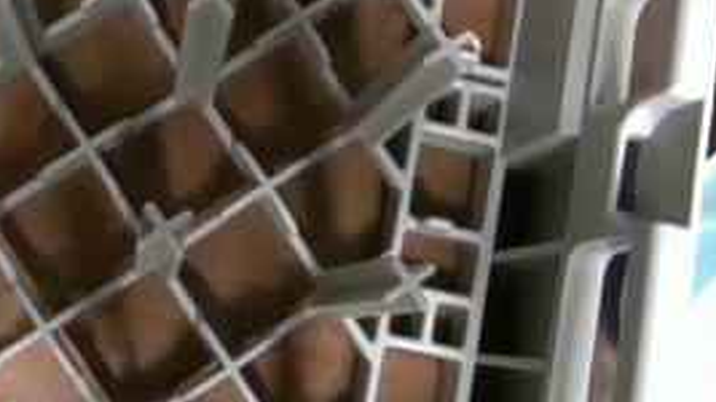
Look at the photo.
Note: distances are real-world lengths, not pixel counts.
[request] how far between pixel column 52, row 245 and pixel column 79, row 36
[reply] About 2.6 inches
[request] 6 inches: is pixel column 282, row 44 farther than that from the camera? (Y/N)
[reply] Y
[request] Estimate how far from the lens pixel column 575, row 108 is.
[reply] About 9.7 inches
[request] Pixel column 567, row 105 — depth?
[reply] About 9.8 inches
[request] Estimate the distance that separates pixel column 545, row 263 and pixel column 575, row 108.
[reply] About 1.7 inches
